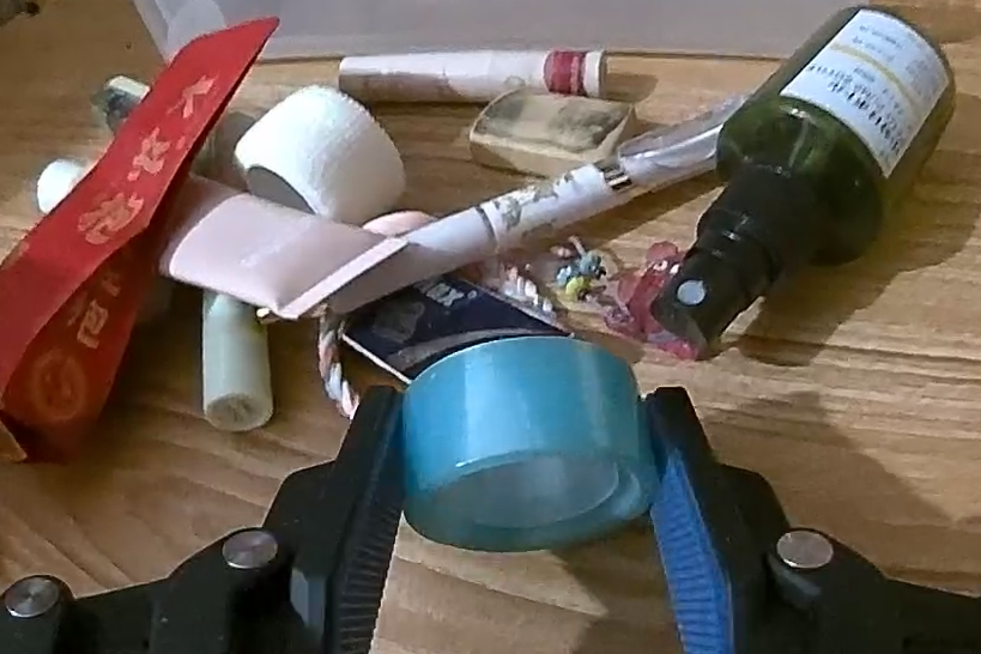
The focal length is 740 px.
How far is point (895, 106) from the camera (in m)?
0.140
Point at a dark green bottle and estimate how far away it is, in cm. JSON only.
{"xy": [834, 138], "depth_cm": 13.4}
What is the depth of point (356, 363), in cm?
16.1
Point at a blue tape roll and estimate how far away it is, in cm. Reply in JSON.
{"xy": [528, 446], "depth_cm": 9.5}
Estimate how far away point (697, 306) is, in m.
0.129
